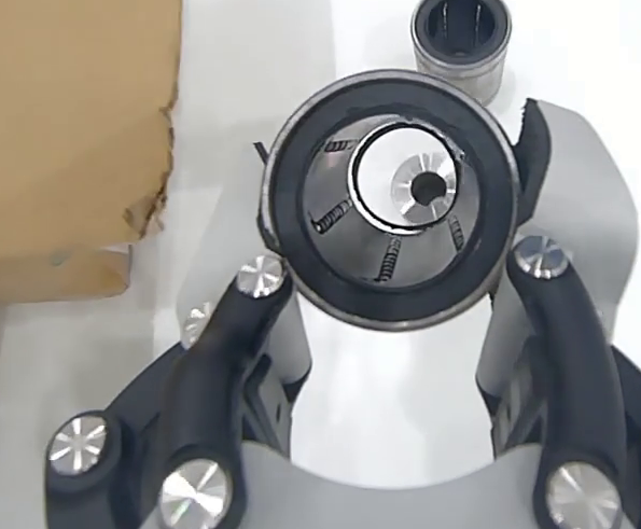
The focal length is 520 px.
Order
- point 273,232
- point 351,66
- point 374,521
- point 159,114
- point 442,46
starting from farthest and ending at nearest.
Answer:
1. point 351,66
2. point 442,46
3. point 159,114
4. point 273,232
5. point 374,521

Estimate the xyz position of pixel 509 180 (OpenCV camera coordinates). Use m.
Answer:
(0.032, -0.014, 0.087)

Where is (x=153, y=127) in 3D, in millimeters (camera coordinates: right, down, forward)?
(-53, -42, 165)

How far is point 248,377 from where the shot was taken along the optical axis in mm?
85

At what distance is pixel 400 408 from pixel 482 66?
0.624 ft

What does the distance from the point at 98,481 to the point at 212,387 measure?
0.018 metres

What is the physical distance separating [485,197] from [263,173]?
4.1cm

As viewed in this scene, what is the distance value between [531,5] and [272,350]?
11.91 inches

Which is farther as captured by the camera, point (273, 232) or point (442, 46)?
point (442, 46)

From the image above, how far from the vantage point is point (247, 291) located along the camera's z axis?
9.1cm

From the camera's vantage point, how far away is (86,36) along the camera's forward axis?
0.578 feet

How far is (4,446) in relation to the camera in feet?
1.187

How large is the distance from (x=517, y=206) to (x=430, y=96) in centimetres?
2.6

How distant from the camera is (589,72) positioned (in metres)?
0.279

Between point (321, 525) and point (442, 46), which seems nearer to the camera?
point (321, 525)

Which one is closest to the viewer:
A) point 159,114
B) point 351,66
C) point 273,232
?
point 273,232

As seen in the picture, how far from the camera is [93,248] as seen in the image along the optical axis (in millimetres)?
167

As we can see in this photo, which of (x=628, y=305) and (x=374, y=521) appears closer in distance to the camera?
(x=374, y=521)

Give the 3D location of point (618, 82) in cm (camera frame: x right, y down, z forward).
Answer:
(17.8, -10.7, 27.4)

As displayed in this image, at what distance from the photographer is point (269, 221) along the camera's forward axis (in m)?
0.098

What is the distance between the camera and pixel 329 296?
99mm

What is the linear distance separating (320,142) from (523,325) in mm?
48

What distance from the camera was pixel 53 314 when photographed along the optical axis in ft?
1.184
